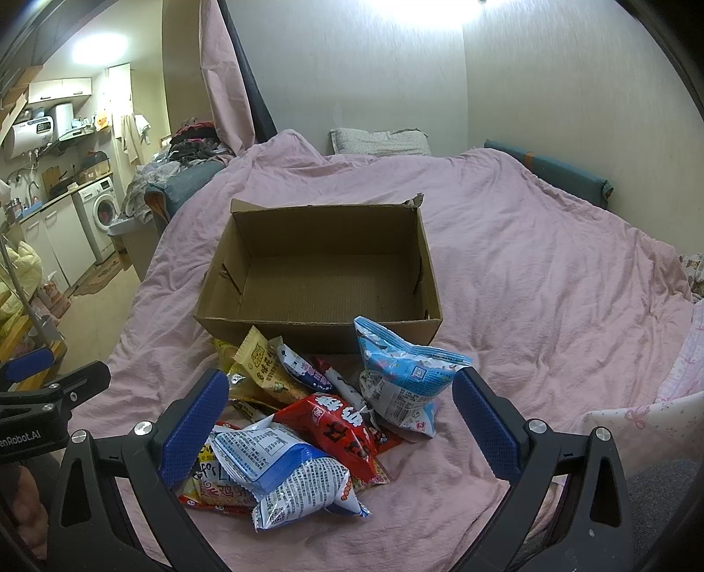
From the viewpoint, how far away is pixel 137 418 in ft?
0.82

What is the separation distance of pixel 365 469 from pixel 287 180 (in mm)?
1000

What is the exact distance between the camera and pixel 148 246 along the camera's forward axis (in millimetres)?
817

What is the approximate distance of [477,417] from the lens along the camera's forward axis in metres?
0.08

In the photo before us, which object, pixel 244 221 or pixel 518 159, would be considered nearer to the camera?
pixel 244 221

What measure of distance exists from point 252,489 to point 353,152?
5.306ft

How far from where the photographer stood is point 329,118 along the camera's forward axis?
1487 mm

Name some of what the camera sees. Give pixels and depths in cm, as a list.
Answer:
- red bag (339,422): 20.0 cm
- light blue bag (405,383): 21.2 cm
- pillow (380,141): 149.4 cm
- blue-and-white bag (281,466): 15.4 cm

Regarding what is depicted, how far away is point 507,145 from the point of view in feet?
3.61

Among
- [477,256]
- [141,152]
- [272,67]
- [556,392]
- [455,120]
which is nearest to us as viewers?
[556,392]

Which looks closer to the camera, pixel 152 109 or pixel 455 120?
pixel 455 120

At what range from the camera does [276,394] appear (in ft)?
0.79

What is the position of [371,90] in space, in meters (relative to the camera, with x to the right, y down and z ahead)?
(0.196, -1.302, 1.393)

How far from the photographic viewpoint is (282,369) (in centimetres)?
26.6

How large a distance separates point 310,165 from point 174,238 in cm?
71.4

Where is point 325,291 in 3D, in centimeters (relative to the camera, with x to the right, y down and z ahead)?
(-2.3, -0.2, 41.2)

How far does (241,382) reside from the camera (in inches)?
9.67

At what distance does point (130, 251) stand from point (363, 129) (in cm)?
150.9
